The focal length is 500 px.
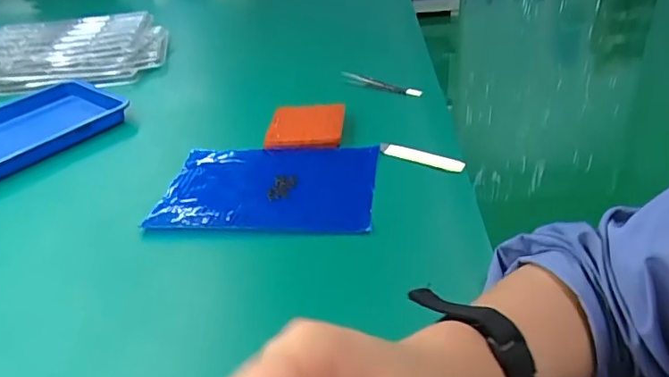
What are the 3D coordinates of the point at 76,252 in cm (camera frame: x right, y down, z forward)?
(-24.2, 6.0, 48.7)

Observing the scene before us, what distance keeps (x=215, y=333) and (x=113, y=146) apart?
1.261 ft

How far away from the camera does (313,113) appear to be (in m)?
0.611

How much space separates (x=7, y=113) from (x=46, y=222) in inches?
11.36

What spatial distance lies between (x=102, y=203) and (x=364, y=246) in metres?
0.283

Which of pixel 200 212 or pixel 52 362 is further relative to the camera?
pixel 200 212

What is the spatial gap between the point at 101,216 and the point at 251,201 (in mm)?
152

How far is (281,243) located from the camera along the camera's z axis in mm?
463

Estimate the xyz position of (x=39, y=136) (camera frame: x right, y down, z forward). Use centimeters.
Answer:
(-37.2, -6.6, 65.6)

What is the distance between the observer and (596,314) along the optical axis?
294 millimetres

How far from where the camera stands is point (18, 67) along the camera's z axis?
808 millimetres

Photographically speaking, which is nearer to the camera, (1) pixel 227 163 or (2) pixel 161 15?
(1) pixel 227 163

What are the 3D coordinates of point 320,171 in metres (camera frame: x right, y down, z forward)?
(-0.015, -0.018, 0.540)

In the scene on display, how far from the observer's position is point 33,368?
374mm

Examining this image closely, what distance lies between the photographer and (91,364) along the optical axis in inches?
14.74

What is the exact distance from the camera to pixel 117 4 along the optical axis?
138.2 cm

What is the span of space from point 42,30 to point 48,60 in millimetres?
123

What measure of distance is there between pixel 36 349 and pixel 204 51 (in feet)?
3.549

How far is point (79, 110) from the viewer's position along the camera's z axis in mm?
714

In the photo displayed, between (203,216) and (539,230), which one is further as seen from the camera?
(203,216)

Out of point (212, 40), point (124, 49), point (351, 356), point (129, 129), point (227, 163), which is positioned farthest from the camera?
point (212, 40)

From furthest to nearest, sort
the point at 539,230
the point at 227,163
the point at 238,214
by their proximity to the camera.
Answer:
the point at 227,163 → the point at 238,214 → the point at 539,230

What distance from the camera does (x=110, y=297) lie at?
429 millimetres
